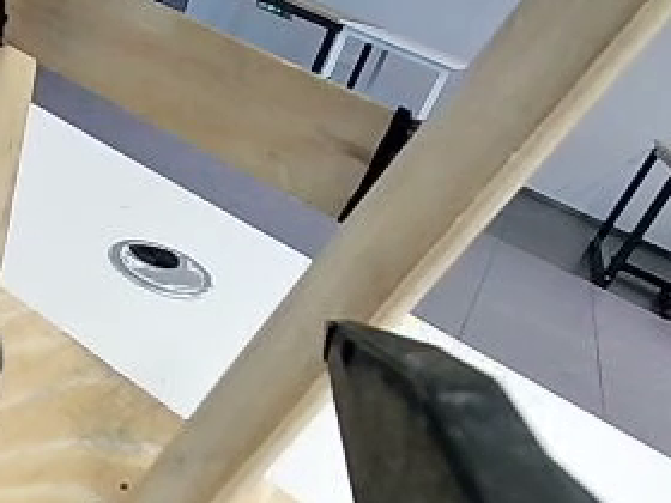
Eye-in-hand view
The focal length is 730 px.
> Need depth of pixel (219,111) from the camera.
About 15.9 centimetres.
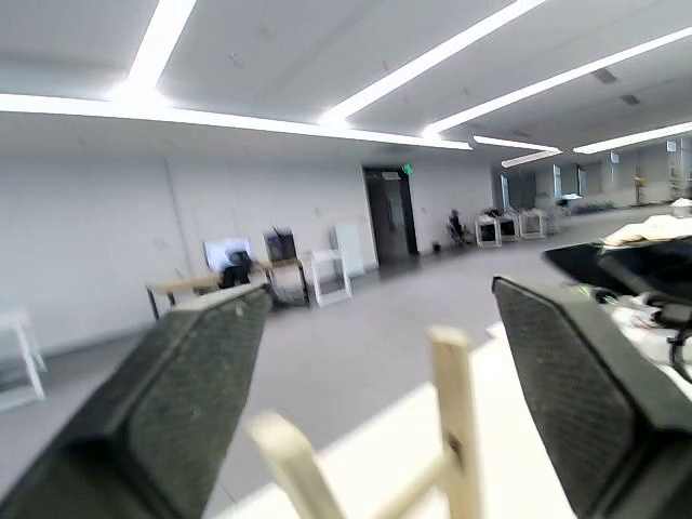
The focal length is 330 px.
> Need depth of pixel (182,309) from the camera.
About 6.8 centimetres.
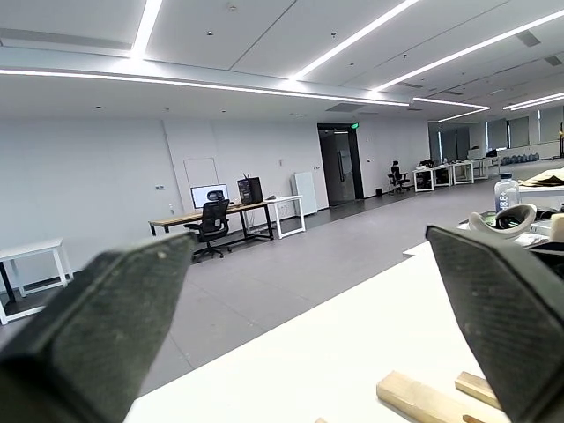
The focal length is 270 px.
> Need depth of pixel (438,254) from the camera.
About 8.6 centimetres.
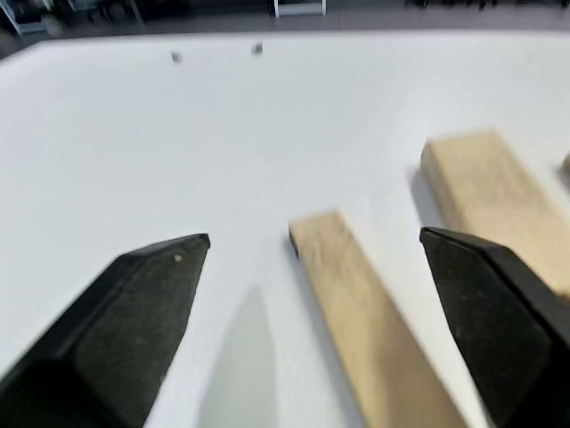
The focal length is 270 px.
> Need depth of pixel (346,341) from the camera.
About 9.5 centimetres.
